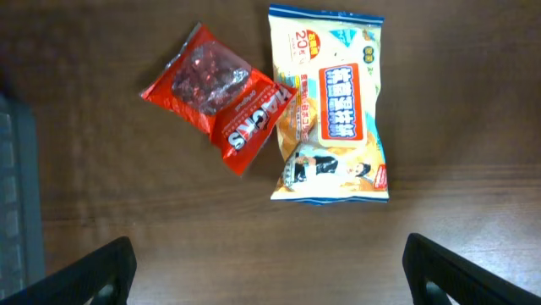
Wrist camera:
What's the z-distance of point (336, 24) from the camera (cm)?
About 30.8 centimetres.
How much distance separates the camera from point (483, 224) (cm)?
About 33.0 centimetres.
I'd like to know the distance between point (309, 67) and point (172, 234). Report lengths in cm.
About 25.8 centimetres.
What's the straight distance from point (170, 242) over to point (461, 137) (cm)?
About 37.9 centimetres.
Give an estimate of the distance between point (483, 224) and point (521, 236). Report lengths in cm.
About 4.7 centimetres.
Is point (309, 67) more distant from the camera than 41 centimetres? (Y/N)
N.
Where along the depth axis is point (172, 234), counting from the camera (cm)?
About 33.7 centimetres.
